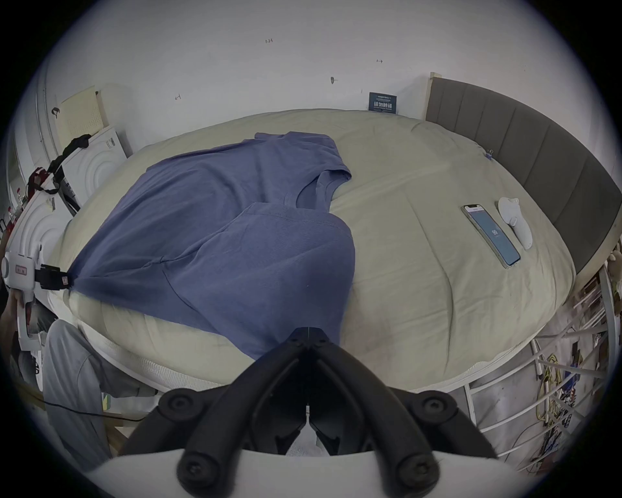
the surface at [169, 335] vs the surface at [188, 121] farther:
surface at [188, 121]
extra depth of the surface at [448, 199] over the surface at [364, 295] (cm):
9.7
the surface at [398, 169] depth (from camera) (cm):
32.9
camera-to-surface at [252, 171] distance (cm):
32.5
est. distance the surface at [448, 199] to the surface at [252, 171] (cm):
37.8
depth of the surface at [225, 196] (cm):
28.7
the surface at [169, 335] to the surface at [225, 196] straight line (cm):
23.2
